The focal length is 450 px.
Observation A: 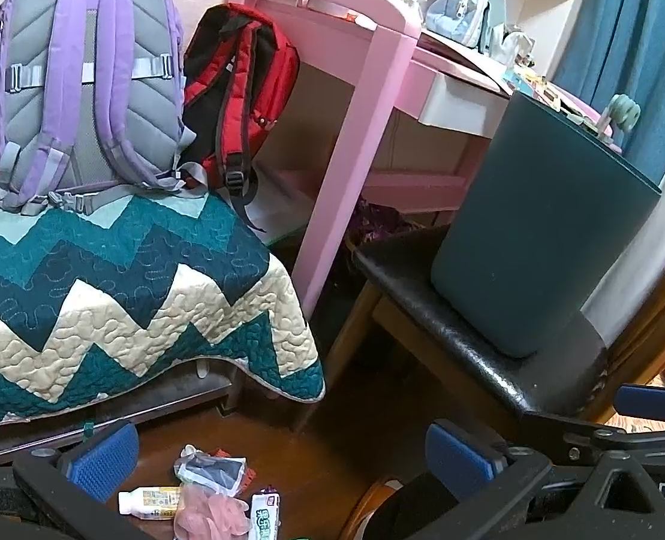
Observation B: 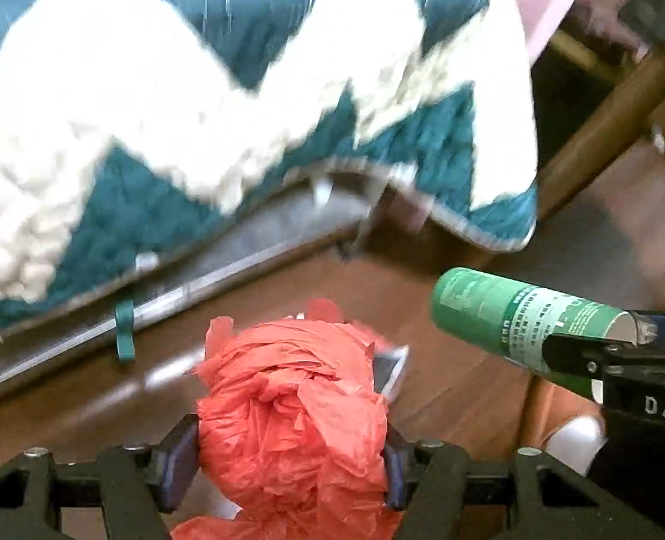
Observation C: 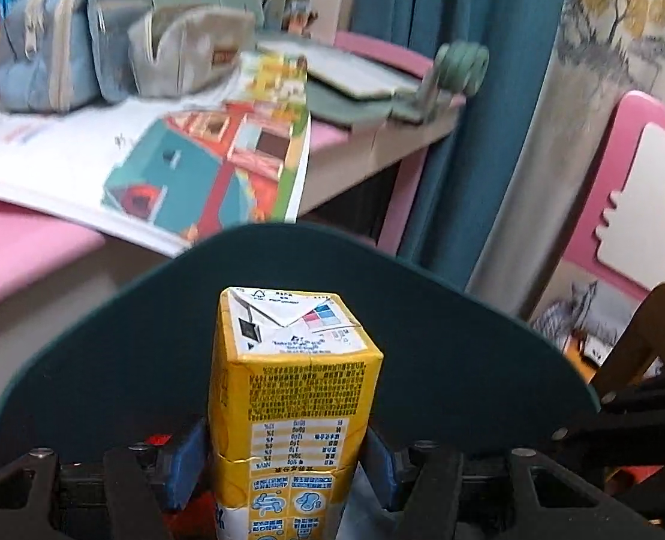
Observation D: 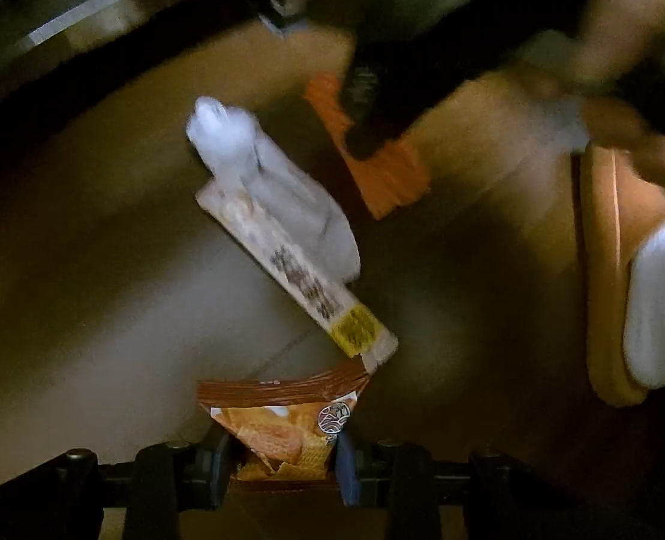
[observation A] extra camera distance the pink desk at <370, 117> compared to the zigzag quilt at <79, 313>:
5.1 in
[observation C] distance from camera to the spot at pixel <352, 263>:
9.7 in
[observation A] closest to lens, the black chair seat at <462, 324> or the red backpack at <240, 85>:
the black chair seat
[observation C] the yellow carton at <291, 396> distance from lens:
4.3 in
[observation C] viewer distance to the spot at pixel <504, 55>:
34.9 in
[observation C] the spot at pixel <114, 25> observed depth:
10.5 in
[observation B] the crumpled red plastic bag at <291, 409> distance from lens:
4.7 in
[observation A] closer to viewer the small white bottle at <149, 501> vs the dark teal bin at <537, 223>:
the dark teal bin
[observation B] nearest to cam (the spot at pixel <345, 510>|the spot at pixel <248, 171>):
the spot at pixel <345, 510>
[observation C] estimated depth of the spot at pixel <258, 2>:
31.2 in
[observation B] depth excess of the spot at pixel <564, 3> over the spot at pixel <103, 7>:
6.4 in
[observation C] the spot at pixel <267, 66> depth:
18.9 in
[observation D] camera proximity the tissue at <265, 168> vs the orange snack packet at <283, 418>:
the orange snack packet
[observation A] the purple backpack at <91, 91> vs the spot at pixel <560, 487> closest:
the spot at pixel <560, 487>
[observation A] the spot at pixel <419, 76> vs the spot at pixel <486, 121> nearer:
the spot at pixel <419, 76>
